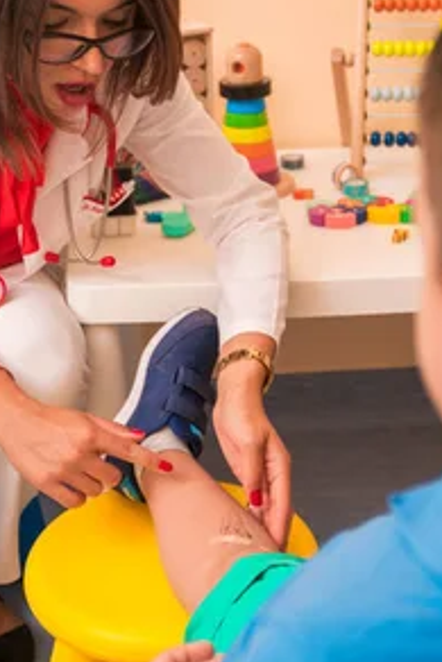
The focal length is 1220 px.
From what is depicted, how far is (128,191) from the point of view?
5.32 ft

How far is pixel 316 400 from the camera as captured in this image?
2198mm

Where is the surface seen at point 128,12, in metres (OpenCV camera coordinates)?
(-0.09, -0.32, 1.22)

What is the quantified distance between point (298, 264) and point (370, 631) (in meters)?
1.04

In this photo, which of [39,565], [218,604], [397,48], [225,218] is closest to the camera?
[218,604]

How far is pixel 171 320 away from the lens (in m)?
1.42

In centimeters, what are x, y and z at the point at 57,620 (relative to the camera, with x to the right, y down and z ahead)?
(-14, 25, 107)

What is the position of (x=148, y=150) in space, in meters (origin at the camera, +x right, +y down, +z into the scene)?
(-0.09, -0.22, 1.50)

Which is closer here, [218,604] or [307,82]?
[218,604]

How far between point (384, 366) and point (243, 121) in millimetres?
700

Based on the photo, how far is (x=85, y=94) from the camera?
1.30m

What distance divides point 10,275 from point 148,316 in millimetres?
176

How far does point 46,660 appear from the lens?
59.9 inches

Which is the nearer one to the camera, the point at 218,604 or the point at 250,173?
the point at 218,604

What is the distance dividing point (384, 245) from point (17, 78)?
0.59 meters

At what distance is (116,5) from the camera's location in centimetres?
120

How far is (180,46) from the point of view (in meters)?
1.30

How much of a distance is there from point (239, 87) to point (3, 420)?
2.27 ft

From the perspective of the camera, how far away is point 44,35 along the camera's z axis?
1.19m

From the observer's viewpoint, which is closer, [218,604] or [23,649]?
[218,604]

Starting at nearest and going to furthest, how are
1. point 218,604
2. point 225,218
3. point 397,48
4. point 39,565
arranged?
point 218,604
point 39,565
point 225,218
point 397,48

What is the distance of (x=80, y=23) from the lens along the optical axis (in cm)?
119

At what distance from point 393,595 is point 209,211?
39.5 inches
